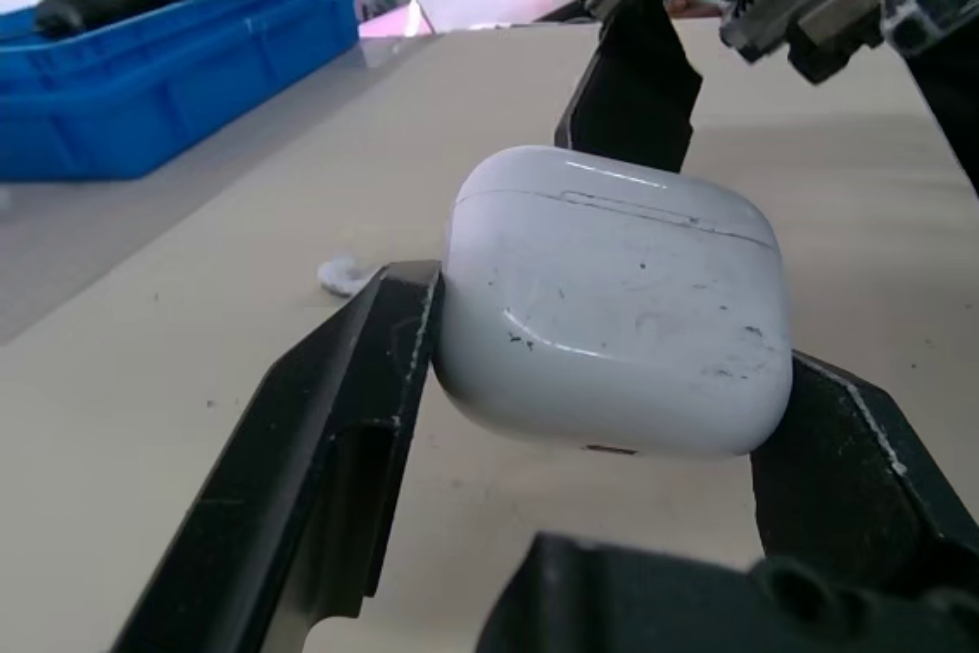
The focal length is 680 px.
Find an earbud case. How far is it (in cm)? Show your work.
Pixel: (605, 299)
Opposite edges: (444, 281), (787, 323)
Apparent span = √((787 − 444)² + (323 − 281)²) = 346 px
Real span ≈ 4.5 cm
Distance from the camera = focal length × real span ÷ apparent span = 680 × 4.5 ÷ 346 = 8.8 cm
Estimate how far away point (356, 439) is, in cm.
6.3
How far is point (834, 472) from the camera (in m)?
0.078
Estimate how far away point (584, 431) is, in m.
0.084
